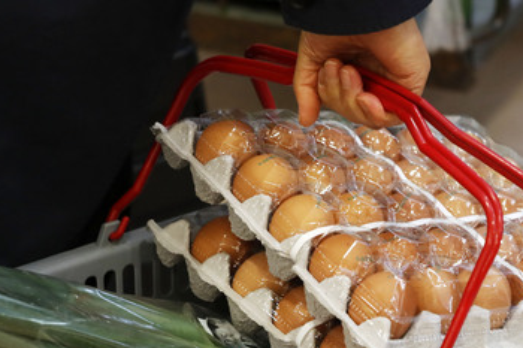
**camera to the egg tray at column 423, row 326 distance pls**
That's 104.4 cm.

